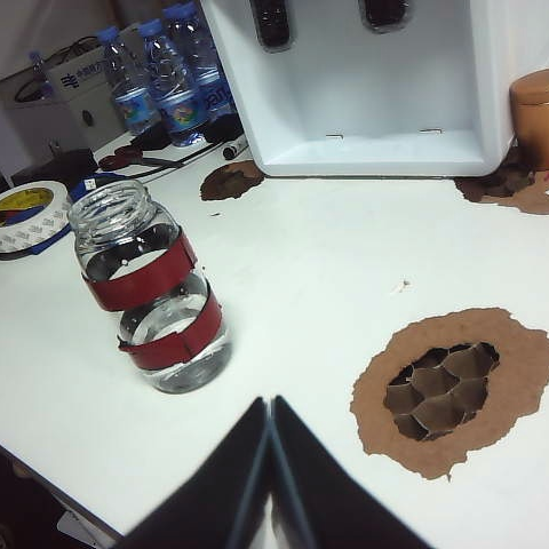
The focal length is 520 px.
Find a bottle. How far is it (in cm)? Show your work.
Position in the image: (175, 92)
Opposite edges: (150, 91), (191, 73)
Size in the image = √((191 - 150)² + (91 - 73)²) = 45 px
True size ≈ 6.2 cm
Distance from the camera = focal length × true size / size in the image = 520 × 6.2 / 45 = 71.6 cm
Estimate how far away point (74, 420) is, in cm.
34.6
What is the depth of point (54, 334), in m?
0.446
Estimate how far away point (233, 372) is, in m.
0.330
